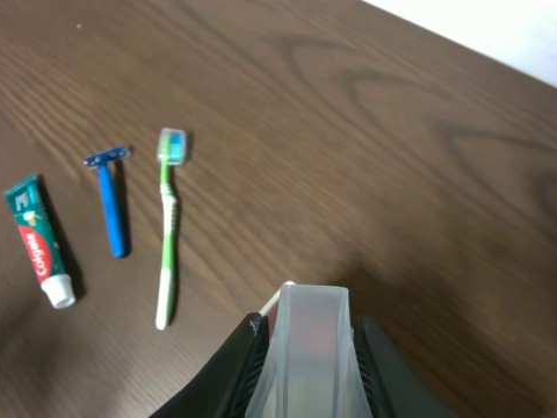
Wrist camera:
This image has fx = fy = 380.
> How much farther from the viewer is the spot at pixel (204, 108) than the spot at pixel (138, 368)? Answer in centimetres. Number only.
8.7
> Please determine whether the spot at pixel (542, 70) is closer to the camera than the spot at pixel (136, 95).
Yes
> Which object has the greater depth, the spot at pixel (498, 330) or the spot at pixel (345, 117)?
spot at pixel (345, 117)
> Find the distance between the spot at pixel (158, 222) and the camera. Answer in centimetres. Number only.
36.1
